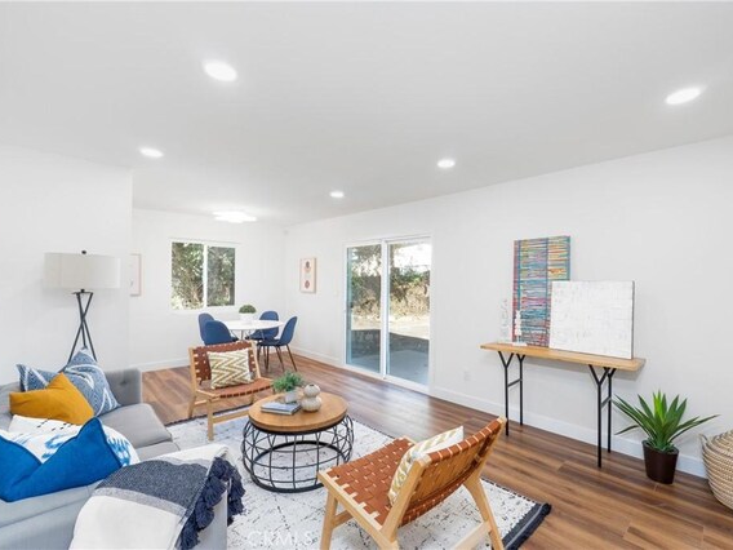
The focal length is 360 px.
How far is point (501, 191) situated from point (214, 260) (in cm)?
488

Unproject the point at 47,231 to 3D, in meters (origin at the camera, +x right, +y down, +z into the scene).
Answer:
(-2.80, -0.38, 3.22)

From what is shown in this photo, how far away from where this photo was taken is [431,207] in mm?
4625

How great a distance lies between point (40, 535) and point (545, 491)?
2690 mm

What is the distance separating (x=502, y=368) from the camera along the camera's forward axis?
12.5ft

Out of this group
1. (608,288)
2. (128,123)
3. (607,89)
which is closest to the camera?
(607,89)

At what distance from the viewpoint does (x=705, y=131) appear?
2.49 m

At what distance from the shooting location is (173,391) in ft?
14.8

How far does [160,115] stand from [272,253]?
4.75 meters

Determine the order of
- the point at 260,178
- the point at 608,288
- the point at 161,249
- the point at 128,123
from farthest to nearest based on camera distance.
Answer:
the point at 161,249
the point at 260,178
the point at 608,288
the point at 128,123

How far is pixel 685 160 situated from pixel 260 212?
512 centimetres

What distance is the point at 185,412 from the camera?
12.5 ft

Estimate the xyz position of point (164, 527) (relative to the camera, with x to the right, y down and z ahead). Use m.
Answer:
(-0.67, 0.84, 1.21)

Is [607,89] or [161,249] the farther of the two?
[161,249]

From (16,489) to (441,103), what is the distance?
261 cm

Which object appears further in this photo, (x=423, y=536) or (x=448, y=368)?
(x=448, y=368)

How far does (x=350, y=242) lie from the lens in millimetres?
5853

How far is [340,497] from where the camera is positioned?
1788 millimetres

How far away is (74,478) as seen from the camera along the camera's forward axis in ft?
4.43

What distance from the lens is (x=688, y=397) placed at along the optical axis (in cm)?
269

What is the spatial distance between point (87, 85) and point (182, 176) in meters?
1.77

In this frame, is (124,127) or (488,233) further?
(488,233)

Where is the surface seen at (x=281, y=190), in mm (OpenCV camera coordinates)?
(-1007, -1015, 4344)
